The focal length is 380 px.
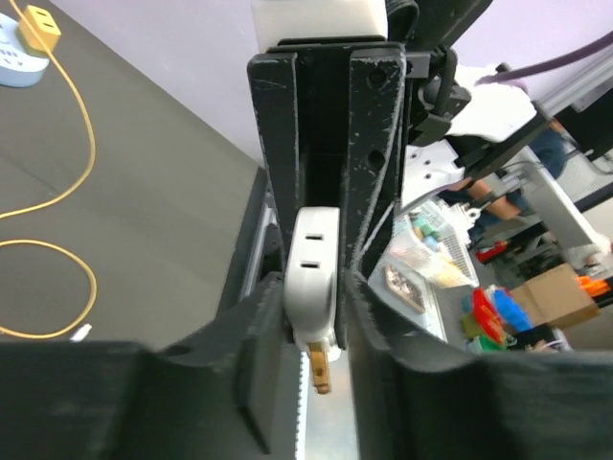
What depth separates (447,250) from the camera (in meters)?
1.18

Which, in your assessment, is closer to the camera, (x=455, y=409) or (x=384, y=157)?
(x=455, y=409)

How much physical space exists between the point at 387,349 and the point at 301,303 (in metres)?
0.07

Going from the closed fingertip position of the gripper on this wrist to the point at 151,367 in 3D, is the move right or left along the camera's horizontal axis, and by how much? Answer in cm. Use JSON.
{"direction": "left", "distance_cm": 1.7}

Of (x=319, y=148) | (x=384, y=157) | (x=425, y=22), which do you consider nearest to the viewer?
(x=384, y=157)

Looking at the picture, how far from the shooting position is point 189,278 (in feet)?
1.66

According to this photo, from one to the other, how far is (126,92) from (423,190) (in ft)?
1.66

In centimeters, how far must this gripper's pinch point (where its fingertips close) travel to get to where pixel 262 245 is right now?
49.7

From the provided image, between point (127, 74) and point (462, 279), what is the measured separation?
0.98 metres

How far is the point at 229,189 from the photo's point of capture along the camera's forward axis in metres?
0.68

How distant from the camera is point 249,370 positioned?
68 millimetres

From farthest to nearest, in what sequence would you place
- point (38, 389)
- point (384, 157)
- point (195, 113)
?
point (195, 113), point (384, 157), point (38, 389)

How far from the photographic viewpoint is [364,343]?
81 millimetres

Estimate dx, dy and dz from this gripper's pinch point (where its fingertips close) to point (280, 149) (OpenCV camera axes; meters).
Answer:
(-0.015, -0.055, 0.016)

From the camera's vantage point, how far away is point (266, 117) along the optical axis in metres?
0.16

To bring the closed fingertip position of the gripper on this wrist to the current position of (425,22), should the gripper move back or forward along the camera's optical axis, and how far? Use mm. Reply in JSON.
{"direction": "forward", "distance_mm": 62}

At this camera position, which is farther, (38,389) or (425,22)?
(425,22)

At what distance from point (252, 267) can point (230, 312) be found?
19.86 inches

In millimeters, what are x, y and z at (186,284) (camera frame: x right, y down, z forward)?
(-167, 71, 498)

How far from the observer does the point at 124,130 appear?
0.56m

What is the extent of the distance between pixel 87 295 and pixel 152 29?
0.52 m

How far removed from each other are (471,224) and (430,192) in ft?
3.45

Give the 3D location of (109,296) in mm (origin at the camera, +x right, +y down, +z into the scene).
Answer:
(-225, 74, 415)

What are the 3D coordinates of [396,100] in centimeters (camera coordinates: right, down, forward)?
(3.4, -5.3, 15.0)

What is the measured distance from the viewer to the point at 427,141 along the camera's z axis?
297 mm

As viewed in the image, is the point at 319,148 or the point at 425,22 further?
the point at 425,22

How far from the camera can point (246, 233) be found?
64.4 cm
